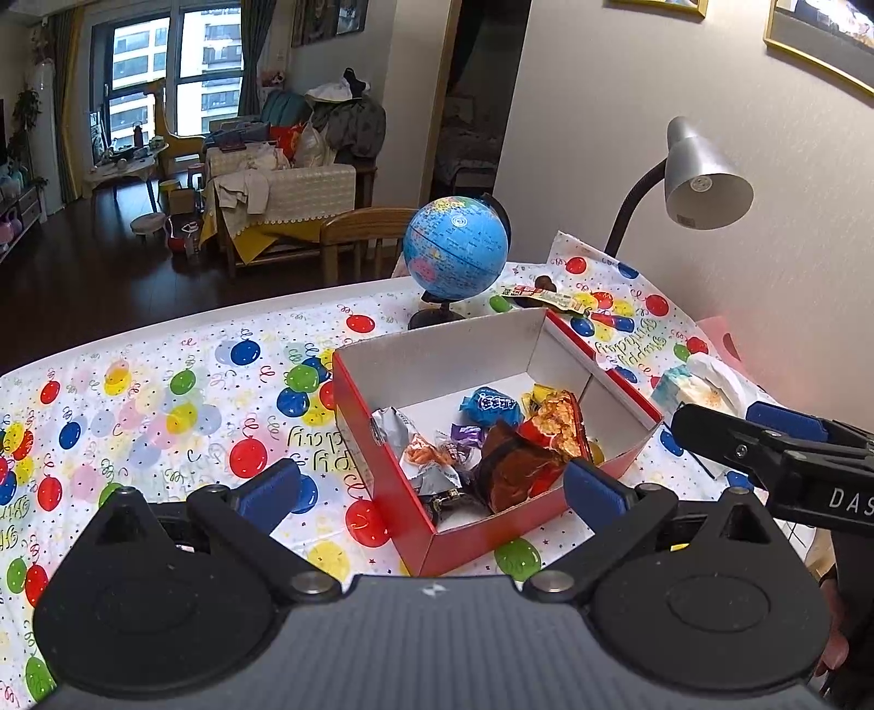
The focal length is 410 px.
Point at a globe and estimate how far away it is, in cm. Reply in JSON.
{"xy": [456, 240], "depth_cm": 47.4}
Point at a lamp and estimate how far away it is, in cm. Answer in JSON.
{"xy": [705, 193], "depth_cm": 46.6}
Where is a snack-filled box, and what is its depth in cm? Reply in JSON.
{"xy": [420, 373], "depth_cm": 46.9}
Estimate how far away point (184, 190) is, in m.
2.33
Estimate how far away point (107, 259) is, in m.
2.07
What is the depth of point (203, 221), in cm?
182.9
